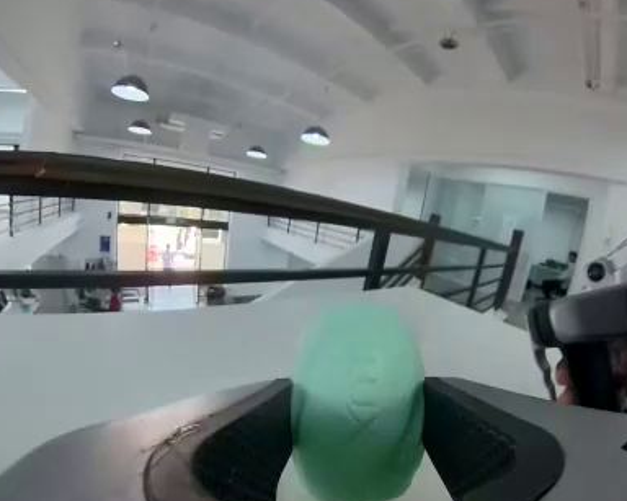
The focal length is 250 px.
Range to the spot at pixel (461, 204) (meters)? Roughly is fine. 5.26 m
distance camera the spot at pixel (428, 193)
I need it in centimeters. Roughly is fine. 571 cm
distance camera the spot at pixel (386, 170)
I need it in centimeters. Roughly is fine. 487 cm
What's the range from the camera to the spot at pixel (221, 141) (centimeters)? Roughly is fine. 670 cm
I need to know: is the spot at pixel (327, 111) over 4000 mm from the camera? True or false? True
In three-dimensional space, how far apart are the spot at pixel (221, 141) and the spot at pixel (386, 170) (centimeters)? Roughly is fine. 475 cm
